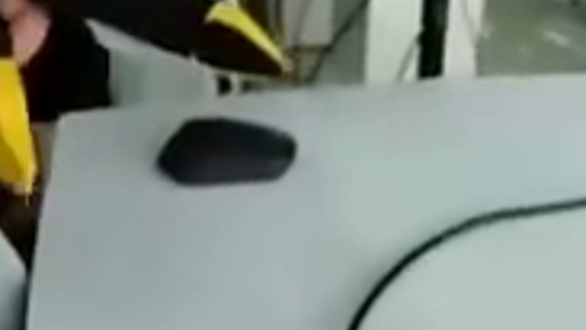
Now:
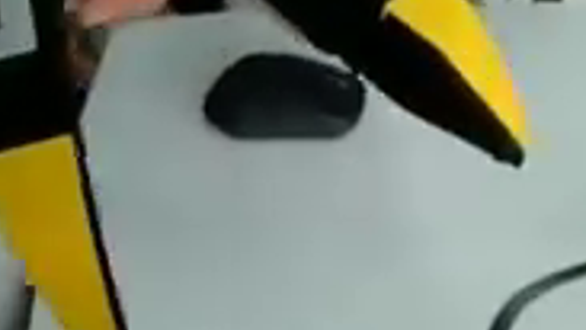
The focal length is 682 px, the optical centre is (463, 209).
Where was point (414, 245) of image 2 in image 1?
[351, 245]
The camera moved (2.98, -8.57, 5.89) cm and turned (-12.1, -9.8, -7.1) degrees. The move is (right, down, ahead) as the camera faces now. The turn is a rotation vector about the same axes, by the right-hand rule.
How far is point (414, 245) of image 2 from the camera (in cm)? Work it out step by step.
Match in image 1: (351, 245)
Lens distortion: small
Without the rotation = (351, 245) rotated by (12.1, 9.8, 7.1) degrees = (474, 94)
Shift in y = 94 - 245 = -151 px
Pixels from centre = 94 - 209 = -115 px
Depth = (focal length * move down - pixels from centre * move ahead) / shift = (682 * (-8.57) - (-115) * 5.89) / (-151) = (-5844.74 - (-677.35)) / (-151) = -5167.39 / (-151) = 34.2 cm
